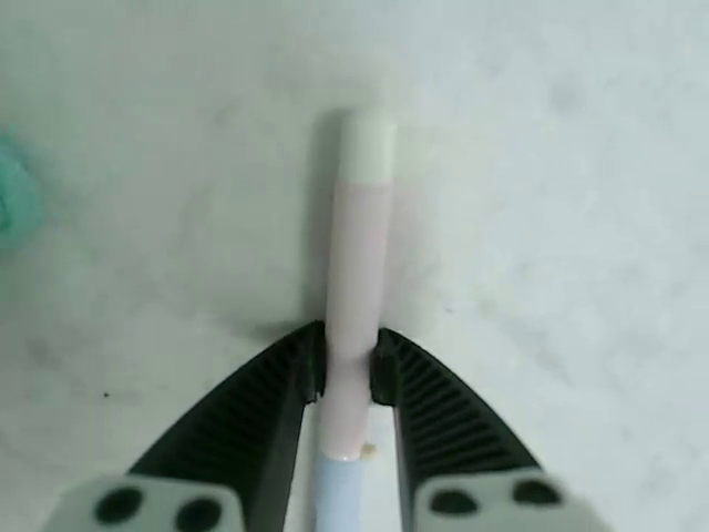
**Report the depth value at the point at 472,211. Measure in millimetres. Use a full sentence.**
The z-distance from the camera to the point at 472,211 is 119 millimetres.

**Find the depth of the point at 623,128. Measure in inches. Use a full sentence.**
The camera is separated from the point at 623,128 by 4.5 inches.

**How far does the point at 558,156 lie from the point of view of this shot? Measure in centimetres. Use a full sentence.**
The distance from the camera to the point at 558,156 is 11.6 centimetres.

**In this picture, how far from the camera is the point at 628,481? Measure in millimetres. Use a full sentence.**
The depth of the point at 628,481 is 149 millimetres.

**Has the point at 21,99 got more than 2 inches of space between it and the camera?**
Yes.

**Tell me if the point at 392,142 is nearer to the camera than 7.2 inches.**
Yes.

